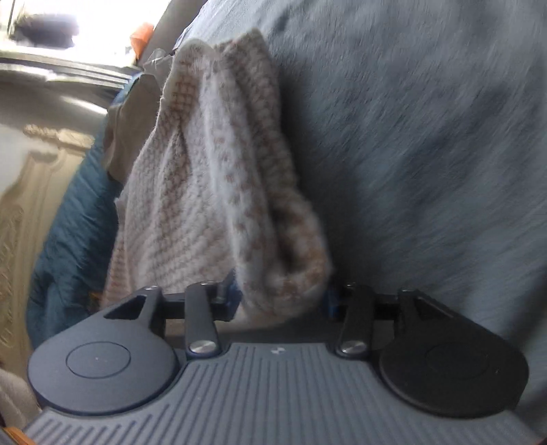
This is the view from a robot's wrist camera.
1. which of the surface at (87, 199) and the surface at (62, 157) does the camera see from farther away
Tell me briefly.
Probably the surface at (62, 157).
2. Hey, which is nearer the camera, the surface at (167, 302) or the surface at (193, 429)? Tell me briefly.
That's the surface at (193, 429).
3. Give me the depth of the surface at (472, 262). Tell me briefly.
96 mm from the camera.
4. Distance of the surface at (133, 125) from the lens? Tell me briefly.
Roughly 544 mm from the viewpoint.
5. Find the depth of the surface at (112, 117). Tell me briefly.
The surface at (112, 117) sits about 548 mm away.
